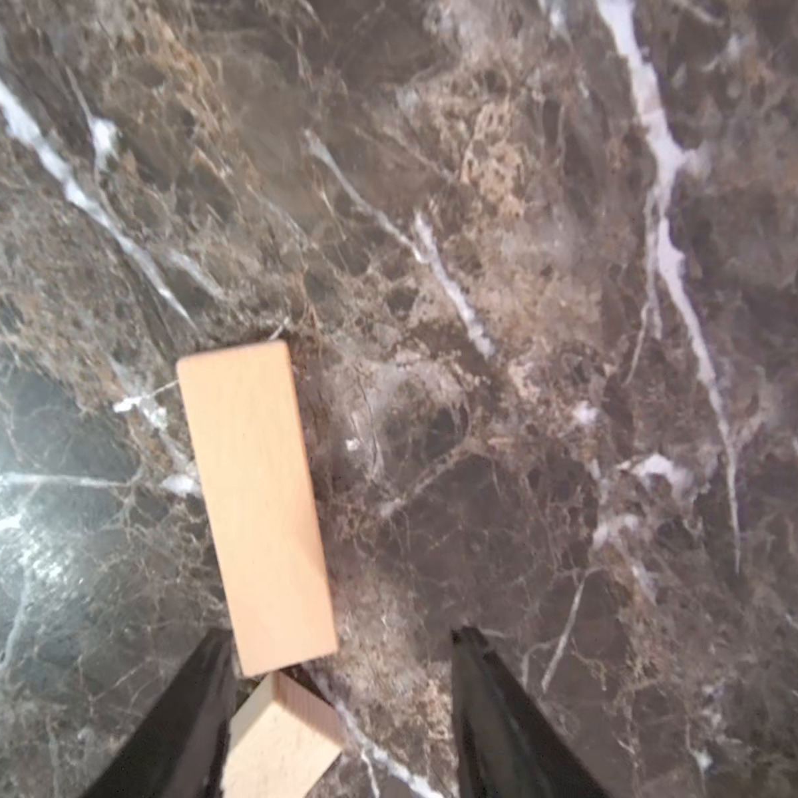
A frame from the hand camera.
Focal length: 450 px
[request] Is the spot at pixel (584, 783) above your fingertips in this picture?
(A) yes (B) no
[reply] B
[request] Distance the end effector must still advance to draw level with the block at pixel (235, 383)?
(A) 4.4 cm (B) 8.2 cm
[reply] A
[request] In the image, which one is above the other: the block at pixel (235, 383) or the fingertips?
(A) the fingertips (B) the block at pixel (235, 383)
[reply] B
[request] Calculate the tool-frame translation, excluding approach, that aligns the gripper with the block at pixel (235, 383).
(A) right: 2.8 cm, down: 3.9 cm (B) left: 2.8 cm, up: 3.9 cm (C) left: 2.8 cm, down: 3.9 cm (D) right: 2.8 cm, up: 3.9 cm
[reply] B
